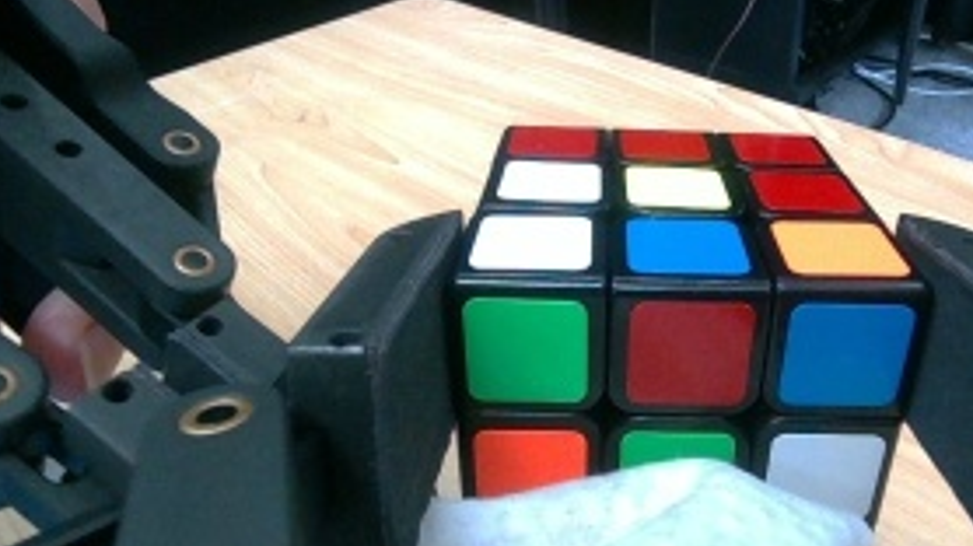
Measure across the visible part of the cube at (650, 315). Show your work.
Real size ≈ 4.9 cm
Edge pixels: (451, 302), (923, 334)
Size in pixels = √((923 − 451)² + (334 − 302)²) = 473 px
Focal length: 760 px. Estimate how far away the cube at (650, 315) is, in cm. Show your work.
Depth = focal length × real size / size in pixels = 760 × 4.9 / 473 = 7.9 cm
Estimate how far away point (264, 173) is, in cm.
41.4
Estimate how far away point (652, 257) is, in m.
0.081
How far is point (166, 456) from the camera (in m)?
0.055
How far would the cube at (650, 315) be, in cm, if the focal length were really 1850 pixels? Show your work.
Depth = focal length × real size / size in pixels = 1850 × 4.9 / 473 = 19.2 cm
